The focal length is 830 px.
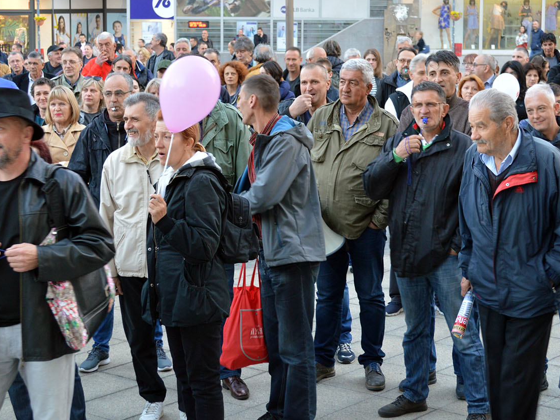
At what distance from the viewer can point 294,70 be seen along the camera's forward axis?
35.1 feet

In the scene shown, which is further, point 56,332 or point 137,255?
point 137,255

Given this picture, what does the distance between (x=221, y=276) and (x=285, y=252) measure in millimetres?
510

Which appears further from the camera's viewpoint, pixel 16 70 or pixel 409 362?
pixel 16 70

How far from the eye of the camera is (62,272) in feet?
12.4

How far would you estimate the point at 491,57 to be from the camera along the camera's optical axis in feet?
35.7

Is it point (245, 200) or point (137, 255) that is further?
point (137, 255)

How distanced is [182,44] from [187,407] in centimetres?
962

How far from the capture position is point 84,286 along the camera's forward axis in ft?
13.2

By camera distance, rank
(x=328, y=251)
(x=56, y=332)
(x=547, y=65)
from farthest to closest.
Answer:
(x=547, y=65) > (x=328, y=251) > (x=56, y=332)

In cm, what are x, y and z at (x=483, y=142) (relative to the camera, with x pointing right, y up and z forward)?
(105, 35, 424)

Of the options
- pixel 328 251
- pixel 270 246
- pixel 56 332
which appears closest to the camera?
pixel 56 332

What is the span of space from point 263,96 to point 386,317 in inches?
130

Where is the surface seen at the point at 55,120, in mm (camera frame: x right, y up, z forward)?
(-1820, 727, 6800)

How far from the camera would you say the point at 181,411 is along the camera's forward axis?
5139 millimetres

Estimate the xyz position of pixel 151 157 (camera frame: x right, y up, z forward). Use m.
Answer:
(-0.82, 0.33, 5.30)

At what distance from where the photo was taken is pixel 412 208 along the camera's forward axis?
510cm

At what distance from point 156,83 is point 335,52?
18.3 feet

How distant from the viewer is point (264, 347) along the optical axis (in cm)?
521

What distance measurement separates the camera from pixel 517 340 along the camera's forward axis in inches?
165

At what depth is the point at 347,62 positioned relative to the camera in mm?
5896

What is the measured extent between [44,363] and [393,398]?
8.71 ft

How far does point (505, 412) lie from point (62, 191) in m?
2.48
